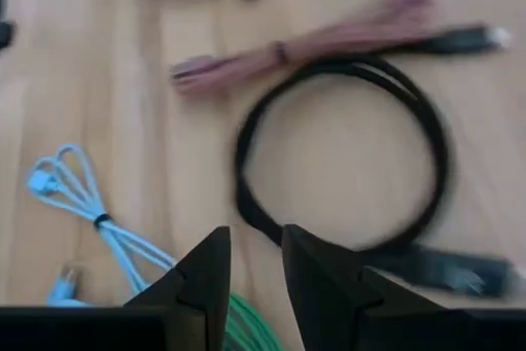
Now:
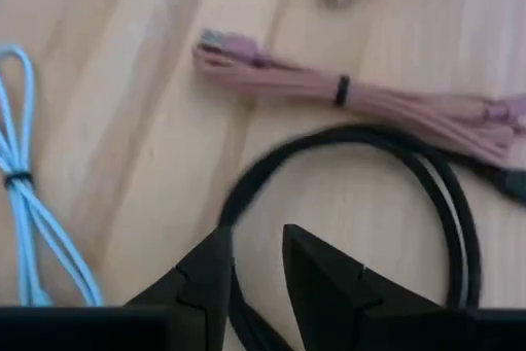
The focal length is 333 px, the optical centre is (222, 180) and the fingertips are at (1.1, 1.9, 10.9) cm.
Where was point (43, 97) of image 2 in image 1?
[96, 167]
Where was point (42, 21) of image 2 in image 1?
[75, 120]
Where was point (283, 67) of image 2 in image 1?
[234, 59]
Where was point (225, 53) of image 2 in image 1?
[190, 72]
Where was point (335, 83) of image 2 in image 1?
[274, 51]
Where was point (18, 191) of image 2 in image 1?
[105, 228]
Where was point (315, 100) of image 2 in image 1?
[266, 68]
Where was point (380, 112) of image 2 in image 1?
[316, 50]
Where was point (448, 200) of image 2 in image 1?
[396, 83]
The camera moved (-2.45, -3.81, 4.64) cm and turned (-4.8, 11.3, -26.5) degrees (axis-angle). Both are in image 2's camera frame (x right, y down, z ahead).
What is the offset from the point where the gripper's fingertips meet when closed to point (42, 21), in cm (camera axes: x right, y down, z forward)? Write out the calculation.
Same point in image 1: (75, 120)
Lens distortion: small
With the camera's turn undone = (75, 120) rotated by (4.8, -11.3, 26.5) degrees = (42, -1)
Shift in y = -1 - 21 = -22 px
Pixels from centre = -1 - 180 = -181 px
Depth = (focal length * move down - pixels from centre * move ahead) / shift = (333 * (-3.81) - (-181) * 4.64) / (-22) = (-1268.73 - (-839.84)) / (-22) = -428.89 / (-22) = 19.5 cm
Right of the camera: about -10.7 cm
Down from the camera: about -9.5 cm
Offset = (right, down, depth) - fingertips = (-10.7, -9.5, 19.5) - (1.1, 1.9, 10.9) = (-11.8, -11.4, 8.6) cm
Between the fingers? no
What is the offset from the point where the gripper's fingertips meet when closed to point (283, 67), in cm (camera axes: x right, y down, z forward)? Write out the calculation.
Same point in image 1: (234, 59)
Lens distortion: small
With the camera's turn undone = (234, 59) rotated by (4.8, -11.3, 26.5) degrees = (231, 32)
Shift in x = 231 - 283 = -52 px
Pixels from centre = 231 - 222 = 9 px
Depth = (focal length * move right - pixels from centre * move ahead) / shift = (333 * (-2.45) - 9 * 4.64) / (-52) = (-815.85 - 41.76) / (-52) = -857.61 / (-52) = 16.5 cm
Right of the camera = (x - centre x) * depth / focal length = (283 - 222) * 16.5 / 333 = 3.0 cm
Down from the camera = (y - centre y) * depth / focal length = (67 - 180) * 16.5 / 333 = -5.6 cm
Offset = (right, down, depth) - fingertips = (3.0, -5.6, 16.5) - (1.1, 1.9, 10.9) = (1.9, -7.5, 5.6) cm
Between the fingers? no
